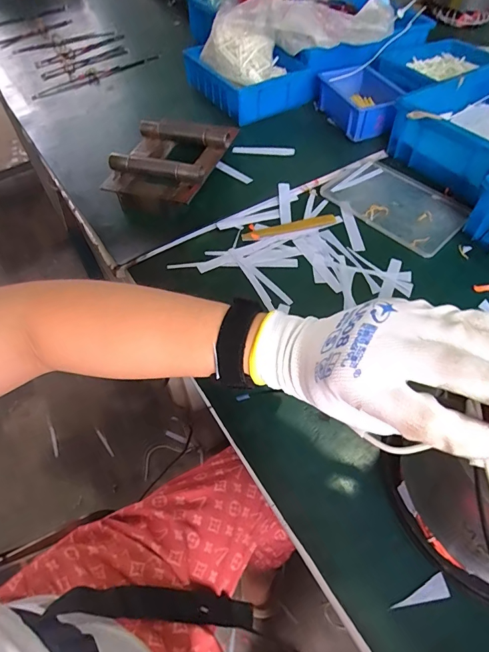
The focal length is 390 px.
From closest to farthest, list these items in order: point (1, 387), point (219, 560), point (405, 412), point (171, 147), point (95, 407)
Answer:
point (405, 412) → point (1, 387) → point (219, 560) → point (171, 147) → point (95, 407)

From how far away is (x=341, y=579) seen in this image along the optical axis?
0.993 feet

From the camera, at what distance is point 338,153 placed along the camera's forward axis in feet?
2.033

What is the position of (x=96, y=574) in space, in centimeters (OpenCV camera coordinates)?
(-17.0, 28.5, 44.8)

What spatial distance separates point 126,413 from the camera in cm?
118.6

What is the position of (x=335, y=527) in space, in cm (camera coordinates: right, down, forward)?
(7.6, 16.9, 32.7)

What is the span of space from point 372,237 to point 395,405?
377 mm

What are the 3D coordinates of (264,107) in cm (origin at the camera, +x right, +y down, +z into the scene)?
(3.4, -37.7, 67.4)

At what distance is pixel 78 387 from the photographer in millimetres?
1190

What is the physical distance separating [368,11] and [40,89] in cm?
64.1

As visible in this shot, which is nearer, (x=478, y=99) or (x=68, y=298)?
(x=68, y=298)

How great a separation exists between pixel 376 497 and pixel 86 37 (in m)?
1.145

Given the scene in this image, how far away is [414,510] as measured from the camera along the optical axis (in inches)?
12.32

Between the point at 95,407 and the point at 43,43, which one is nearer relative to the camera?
the point at 43,43

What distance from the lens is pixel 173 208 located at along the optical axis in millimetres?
531

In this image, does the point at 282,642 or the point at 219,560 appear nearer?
the point at 219,560

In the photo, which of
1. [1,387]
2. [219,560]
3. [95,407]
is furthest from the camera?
[95,407]

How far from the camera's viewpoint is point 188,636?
0.422 m

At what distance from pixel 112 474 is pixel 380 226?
99.5 centimetres

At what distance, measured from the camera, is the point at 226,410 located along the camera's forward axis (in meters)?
0.354

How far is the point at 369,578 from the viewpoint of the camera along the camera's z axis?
30.4cm

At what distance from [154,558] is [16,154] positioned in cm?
184.2

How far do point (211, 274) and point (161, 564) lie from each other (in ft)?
1.166
